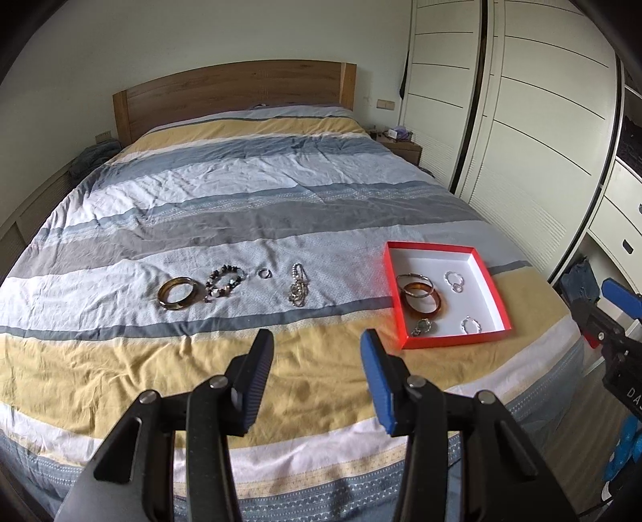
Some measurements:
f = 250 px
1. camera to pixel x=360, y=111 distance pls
Pixel x=360, y=111 sits about 1.730 m away.
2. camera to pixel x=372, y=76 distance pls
Pixel x=372, y=76 sits about 1.519 m away.
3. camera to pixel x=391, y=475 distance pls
Pixel x=391, y=475 sits about 0.195 m away.
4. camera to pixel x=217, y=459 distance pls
Pixel x=217, y=459 sits about 0.044 m away.
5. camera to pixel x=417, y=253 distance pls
Pixel x=417, y=253 sits about 0.467 m away.
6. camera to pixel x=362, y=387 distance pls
Pixel x=362, y=387 sits about 0.290 m away.
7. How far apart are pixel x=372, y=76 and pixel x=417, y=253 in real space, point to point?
The distance is about 1.888 m.
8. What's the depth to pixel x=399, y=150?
Around 1.645 m.
